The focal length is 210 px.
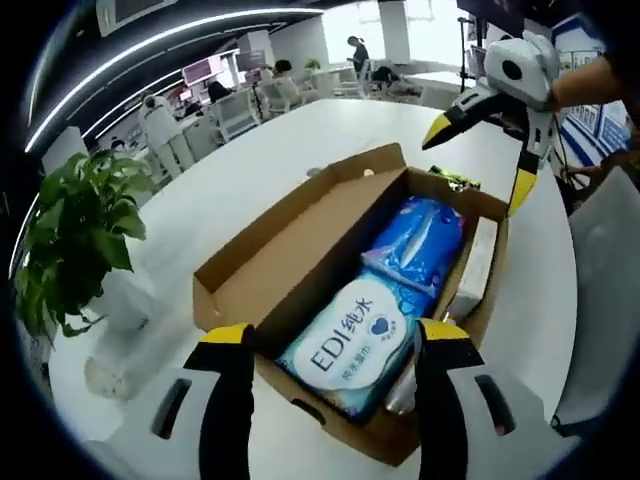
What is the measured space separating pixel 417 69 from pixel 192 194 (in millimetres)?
5008

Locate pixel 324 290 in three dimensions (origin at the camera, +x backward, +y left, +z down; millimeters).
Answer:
(-206, 4, 58)

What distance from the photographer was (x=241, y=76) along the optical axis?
2.660m

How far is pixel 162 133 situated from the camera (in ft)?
5.291

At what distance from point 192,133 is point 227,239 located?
2704mm

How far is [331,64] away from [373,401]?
239.88 inches

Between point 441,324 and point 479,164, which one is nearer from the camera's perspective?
point 441,324

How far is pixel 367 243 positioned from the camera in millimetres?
243

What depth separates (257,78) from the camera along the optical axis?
2806 millimetres

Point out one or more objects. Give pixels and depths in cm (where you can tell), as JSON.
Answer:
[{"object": "open cardboard shoe box", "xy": [227, 290], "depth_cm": 24.0}, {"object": "white-and-blue soft pack marked EDI", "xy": [351, 344], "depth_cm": 15.7}, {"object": "slim white carton", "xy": [479, 263], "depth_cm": 17.8}, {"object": "potted green plant", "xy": [75, 236]}, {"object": "grey chair", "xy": [600, 300]}, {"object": "blue soft pack", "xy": [423, 240], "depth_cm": 22.0}]

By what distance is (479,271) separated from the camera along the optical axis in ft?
0.566

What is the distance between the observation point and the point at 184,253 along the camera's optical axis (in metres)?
0.359

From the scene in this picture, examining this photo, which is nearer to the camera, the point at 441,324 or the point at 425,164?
the point at 441,324

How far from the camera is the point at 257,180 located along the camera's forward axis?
491 millimetres

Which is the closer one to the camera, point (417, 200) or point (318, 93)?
point (417, 200)

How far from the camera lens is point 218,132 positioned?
2.210 m

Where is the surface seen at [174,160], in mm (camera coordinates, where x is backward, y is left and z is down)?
(-1926, 1839, -851)

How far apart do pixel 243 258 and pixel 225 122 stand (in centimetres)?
243.7
